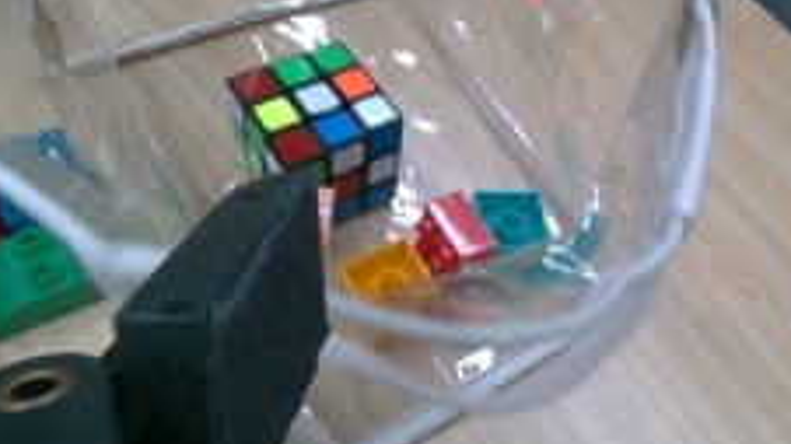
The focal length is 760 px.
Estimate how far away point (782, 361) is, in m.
0.355
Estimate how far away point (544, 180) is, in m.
0.392
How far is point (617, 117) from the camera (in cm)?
43.2
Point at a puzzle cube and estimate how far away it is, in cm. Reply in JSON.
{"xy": [316, 117], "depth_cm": 31.4}
